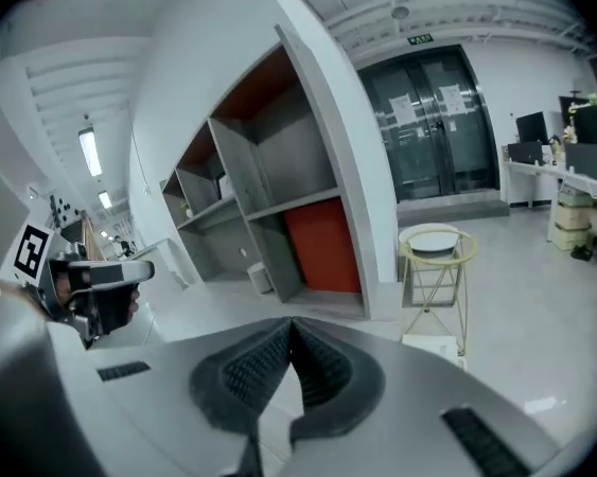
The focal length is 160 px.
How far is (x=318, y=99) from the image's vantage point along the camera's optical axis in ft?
0.659

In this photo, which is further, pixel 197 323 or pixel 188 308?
pixel 188 308

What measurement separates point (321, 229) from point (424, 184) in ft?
9.812

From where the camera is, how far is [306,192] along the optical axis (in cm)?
41.6

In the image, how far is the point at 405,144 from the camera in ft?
7.146

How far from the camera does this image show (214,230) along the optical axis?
78.2cm

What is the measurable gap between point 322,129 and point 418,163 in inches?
118.72

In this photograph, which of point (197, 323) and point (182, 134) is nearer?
point (197, 323)

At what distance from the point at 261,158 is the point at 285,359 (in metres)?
0.482

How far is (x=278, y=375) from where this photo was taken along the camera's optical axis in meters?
0.093

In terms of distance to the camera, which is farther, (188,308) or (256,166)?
(188,308)

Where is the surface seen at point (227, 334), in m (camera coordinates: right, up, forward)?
(-0.042, -0.058, 0.083)

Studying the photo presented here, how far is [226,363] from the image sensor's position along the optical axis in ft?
0.192

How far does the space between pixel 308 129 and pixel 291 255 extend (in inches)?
14.49

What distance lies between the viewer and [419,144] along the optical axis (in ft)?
6.776

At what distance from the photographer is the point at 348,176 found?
0.835 feet

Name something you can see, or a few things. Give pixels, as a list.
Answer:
- yellow-ringed stool (435,247)

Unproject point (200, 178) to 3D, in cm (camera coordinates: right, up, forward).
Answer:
(-40.4, 25.1, 57.9)
